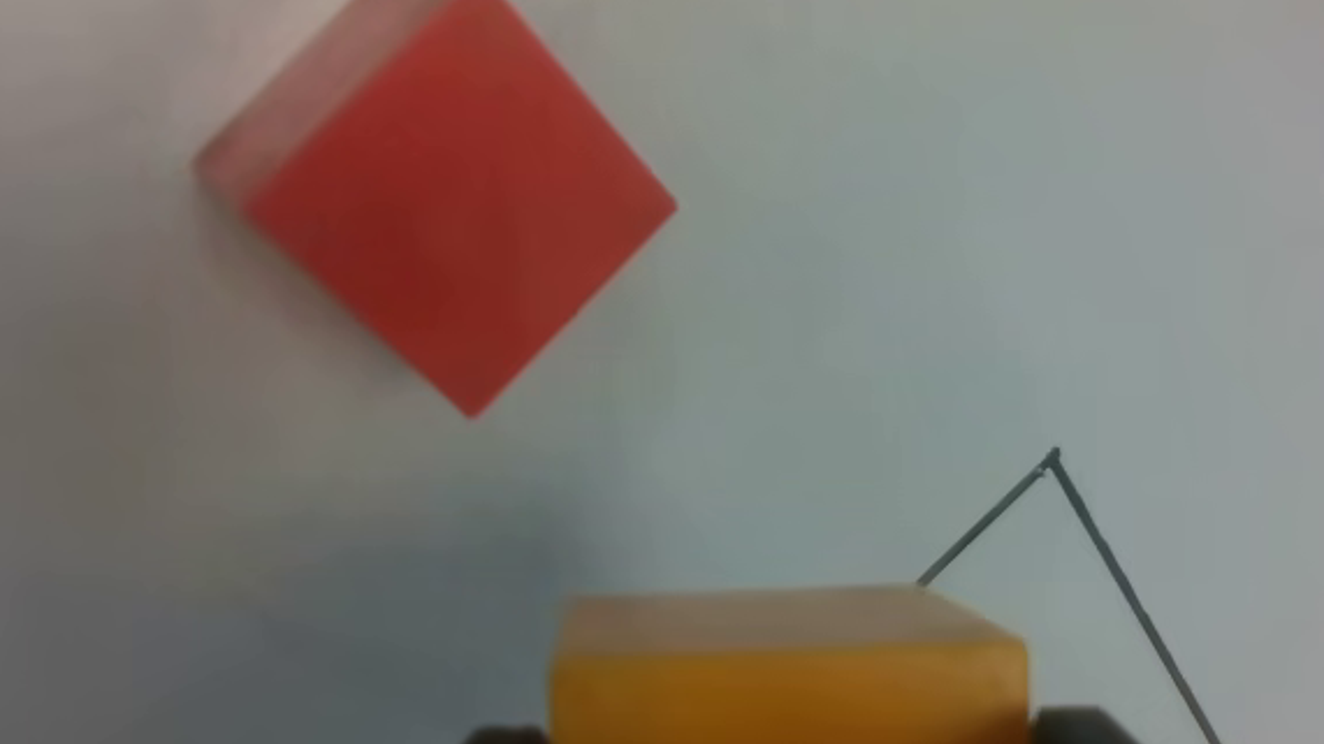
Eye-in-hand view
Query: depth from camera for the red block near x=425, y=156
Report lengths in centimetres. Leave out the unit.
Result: 16.9
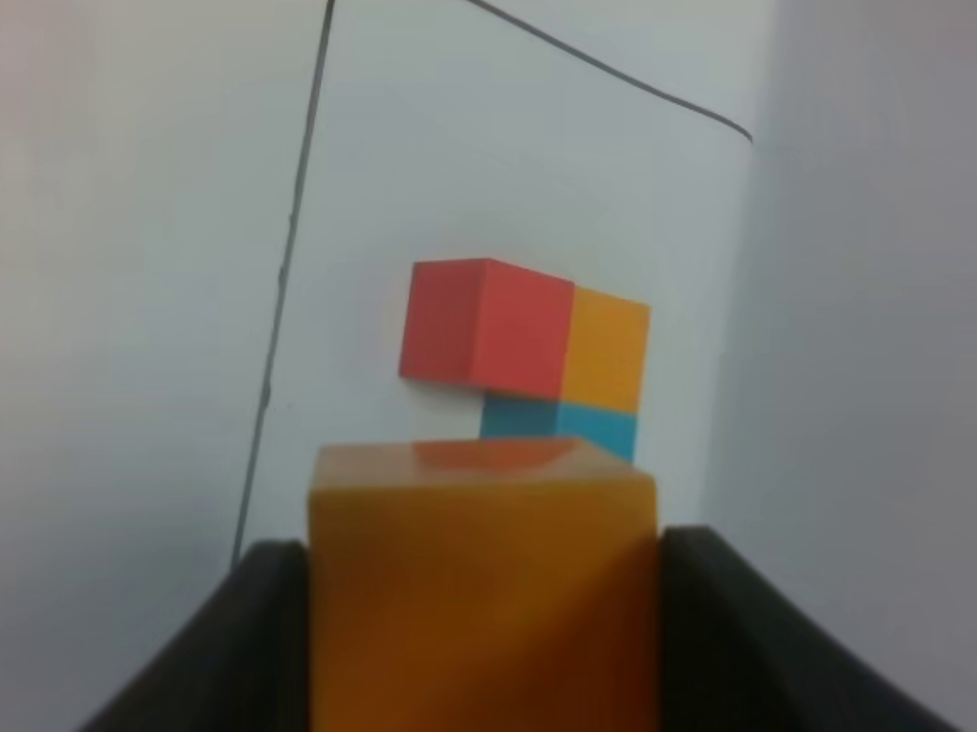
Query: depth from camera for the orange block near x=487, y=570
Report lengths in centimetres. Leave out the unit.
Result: 12.0
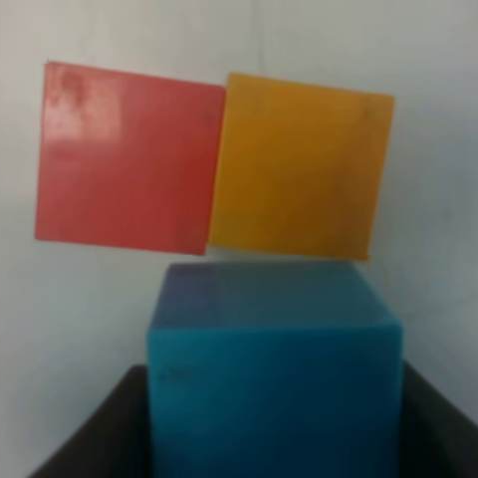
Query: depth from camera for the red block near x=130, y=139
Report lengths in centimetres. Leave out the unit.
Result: 14.1
